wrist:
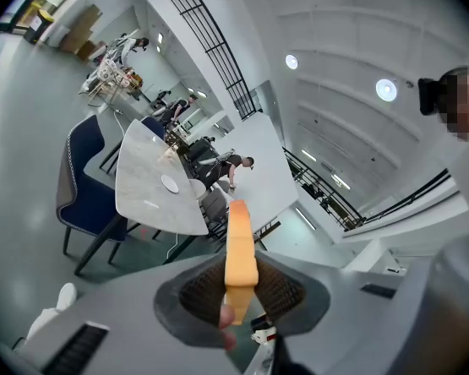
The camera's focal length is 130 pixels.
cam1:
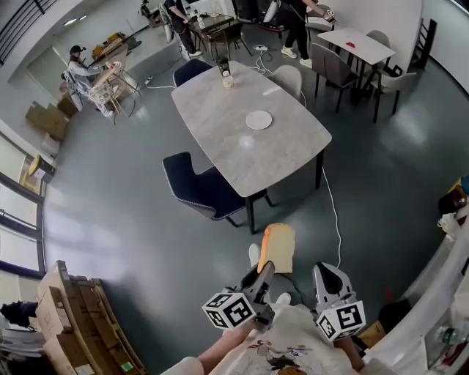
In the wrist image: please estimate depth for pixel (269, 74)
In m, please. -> 4.12
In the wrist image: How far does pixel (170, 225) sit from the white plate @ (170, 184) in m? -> 0.35
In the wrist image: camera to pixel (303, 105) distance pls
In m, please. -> 5.25
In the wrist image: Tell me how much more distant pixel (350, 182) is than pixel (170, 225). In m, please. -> 4.86
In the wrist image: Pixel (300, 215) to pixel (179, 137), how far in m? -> 5.19
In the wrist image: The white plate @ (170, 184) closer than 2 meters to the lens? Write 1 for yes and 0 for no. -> 1
